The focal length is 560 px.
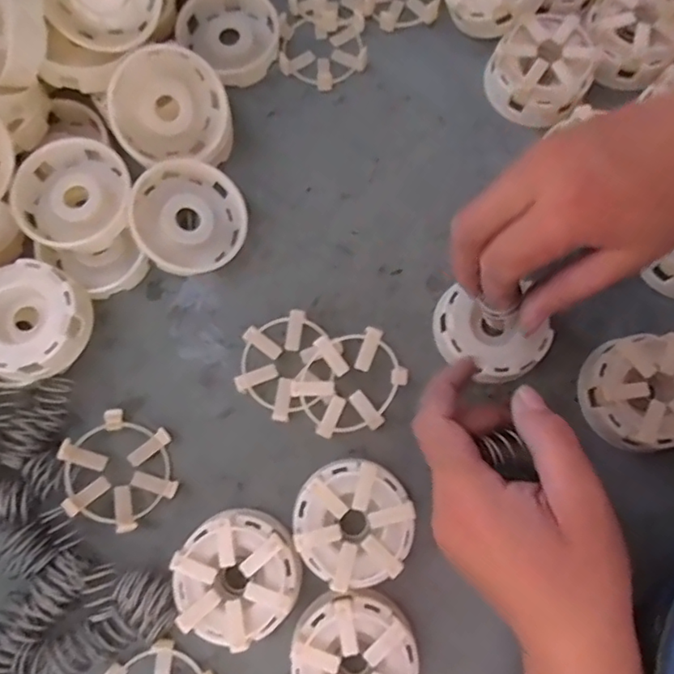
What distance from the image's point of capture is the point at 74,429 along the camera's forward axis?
333 millimetres

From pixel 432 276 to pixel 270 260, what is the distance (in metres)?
0.103

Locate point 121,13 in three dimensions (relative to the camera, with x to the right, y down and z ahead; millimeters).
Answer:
(-128, -193, 334)

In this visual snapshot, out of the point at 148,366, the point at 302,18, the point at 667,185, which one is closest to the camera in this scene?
the point at 667,185

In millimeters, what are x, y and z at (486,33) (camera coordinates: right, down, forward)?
(102, -207, 382)

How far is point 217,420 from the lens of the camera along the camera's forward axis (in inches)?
13.29

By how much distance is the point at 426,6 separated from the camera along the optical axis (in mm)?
387

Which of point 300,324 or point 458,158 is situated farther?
point 458,158

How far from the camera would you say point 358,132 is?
0.377 metres

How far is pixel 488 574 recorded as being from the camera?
25.6 cm

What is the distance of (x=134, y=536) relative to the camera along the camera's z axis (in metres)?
0.316

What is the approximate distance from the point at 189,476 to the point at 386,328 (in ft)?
0.483

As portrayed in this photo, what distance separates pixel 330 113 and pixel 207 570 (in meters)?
0.294

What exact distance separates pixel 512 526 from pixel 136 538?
0.205 metres

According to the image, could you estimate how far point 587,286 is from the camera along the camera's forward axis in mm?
273

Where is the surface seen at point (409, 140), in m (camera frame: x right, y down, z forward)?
(0.048, -0.131, 0.373)

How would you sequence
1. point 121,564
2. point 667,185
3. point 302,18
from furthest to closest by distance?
point 302,18, point 121,564, point 667,185

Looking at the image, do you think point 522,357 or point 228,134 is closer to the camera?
point 522,357

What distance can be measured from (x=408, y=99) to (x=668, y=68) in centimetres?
16.2

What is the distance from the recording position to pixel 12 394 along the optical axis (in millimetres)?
326

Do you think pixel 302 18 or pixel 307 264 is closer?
pixel 307 264

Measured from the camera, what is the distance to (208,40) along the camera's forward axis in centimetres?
37.9

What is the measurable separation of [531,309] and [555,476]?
0.087 m
